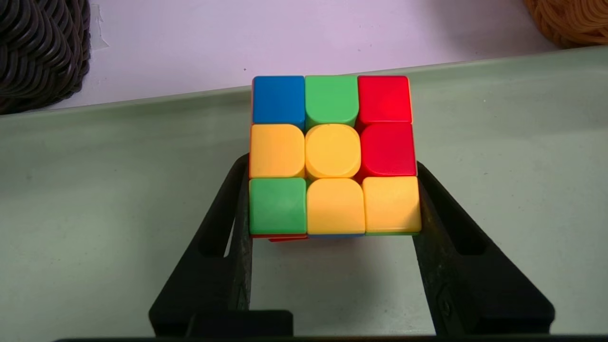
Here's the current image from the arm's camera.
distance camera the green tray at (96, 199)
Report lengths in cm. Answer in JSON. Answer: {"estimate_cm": 15.6}
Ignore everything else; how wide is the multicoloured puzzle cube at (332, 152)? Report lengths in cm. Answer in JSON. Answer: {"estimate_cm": 5.6}
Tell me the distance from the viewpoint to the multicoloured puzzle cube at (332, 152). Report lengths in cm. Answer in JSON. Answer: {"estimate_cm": 10.4}
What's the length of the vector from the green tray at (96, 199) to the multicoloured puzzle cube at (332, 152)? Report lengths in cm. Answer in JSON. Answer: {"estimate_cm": 13.0}
